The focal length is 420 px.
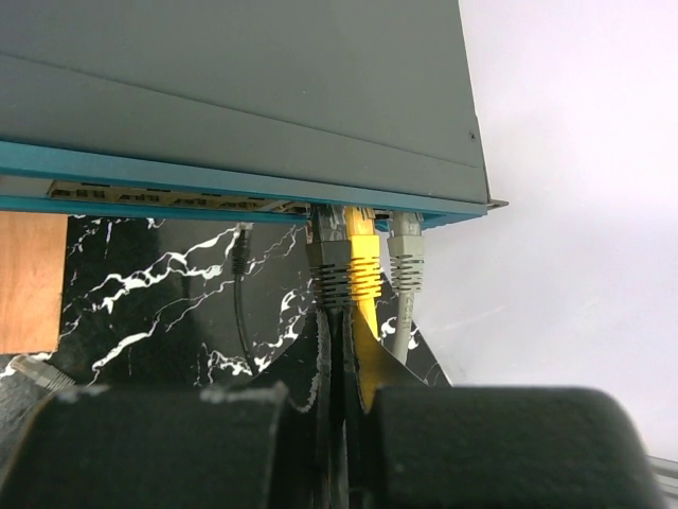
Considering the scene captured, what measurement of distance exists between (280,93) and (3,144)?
6.6 cm

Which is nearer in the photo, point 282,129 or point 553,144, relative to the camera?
point 282,129

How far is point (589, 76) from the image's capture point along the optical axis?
0.28m

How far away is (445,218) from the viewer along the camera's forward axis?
6.71 inches

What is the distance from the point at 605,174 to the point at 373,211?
0.26m

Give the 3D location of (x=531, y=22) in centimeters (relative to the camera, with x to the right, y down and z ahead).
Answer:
(13.1, -16.4, 28.6)

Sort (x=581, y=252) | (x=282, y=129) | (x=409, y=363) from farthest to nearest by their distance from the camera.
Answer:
(x=409, y=363) → (x=581, y=252) → (x=282, y=129)

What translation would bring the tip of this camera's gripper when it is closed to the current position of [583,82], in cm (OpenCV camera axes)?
(16.9, -14.3, 13.7)

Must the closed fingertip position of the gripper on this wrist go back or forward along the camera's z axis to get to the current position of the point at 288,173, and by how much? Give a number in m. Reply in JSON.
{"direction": "back", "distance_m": 0.035}

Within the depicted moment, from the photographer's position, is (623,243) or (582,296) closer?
(623,243)

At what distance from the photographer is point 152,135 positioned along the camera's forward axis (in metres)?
0.09

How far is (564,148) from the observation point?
32.0cm

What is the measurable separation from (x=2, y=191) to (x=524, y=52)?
0.32 meters

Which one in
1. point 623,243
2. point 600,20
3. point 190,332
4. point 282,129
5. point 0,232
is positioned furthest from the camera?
point 190,332

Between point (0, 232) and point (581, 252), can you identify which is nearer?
point (0, 232)

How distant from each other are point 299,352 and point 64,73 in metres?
0.08

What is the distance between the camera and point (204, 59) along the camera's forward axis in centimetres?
10.3

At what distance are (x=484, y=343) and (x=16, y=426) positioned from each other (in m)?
0.46

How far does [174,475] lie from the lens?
0.03m

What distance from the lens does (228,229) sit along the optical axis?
42.4cm

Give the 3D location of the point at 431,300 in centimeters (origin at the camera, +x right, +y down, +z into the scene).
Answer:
(11.1, 5.2, 52.1)

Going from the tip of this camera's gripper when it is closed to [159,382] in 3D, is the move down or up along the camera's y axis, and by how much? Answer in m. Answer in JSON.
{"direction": "down", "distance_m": 0.091}

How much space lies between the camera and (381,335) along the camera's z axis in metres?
0.53

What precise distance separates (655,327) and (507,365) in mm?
177

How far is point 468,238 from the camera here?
1.417ft

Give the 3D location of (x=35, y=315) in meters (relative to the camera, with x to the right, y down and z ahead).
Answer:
(-0.234, 0.043, 0.312)

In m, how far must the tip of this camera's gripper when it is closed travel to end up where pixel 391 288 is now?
0.42
